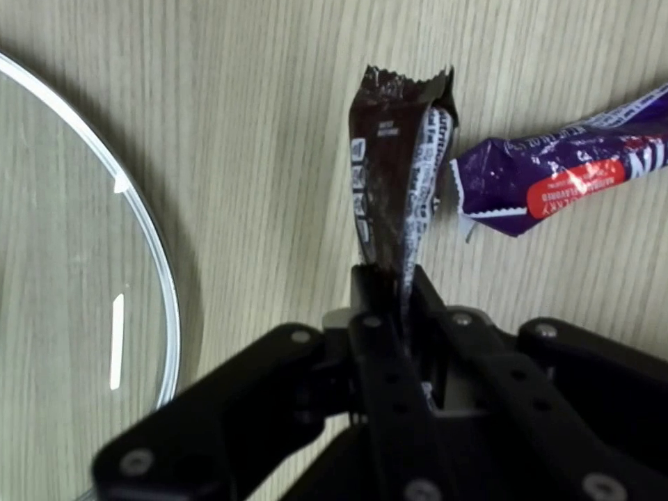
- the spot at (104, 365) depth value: 24.2 cm
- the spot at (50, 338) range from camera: 23.6 cm
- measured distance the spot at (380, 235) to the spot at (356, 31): 10.7 cm
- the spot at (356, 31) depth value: 21.5 cm
